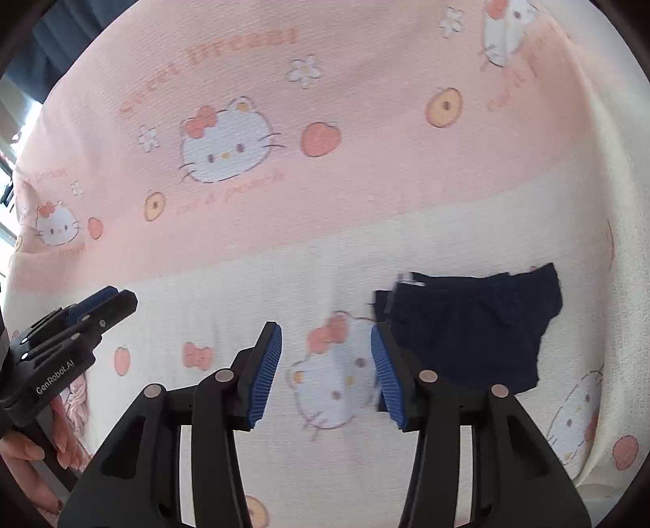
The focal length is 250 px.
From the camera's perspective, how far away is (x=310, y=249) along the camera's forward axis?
0.301 meters

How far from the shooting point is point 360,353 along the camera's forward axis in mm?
238

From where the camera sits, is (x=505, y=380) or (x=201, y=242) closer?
(x=505, y=380)

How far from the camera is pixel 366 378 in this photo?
0.226 metres

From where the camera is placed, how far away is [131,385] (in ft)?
0.923

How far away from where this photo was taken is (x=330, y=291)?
0.273m

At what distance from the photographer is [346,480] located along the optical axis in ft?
0.600

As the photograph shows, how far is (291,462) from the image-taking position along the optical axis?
202 mm

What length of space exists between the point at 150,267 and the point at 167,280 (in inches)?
2.72

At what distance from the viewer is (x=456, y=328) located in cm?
22.2

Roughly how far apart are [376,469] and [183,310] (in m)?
0.314

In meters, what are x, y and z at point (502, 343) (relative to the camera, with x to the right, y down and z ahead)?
(0.182, 0.076, 0.202)

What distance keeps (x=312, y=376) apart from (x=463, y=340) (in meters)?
0.158

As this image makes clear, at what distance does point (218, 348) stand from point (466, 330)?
281mm

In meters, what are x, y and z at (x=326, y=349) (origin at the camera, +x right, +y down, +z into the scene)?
(0.001, 0.081, 0.248)

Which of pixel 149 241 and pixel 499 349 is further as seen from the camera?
pixel 149 241

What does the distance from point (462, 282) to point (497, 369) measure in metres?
0.102

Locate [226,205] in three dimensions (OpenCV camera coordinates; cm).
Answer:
(-15.7, -10.3, 37.0)

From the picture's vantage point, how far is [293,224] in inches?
12.68

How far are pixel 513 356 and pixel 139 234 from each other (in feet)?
2.110

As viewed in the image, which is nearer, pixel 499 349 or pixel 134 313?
pixel 499 349
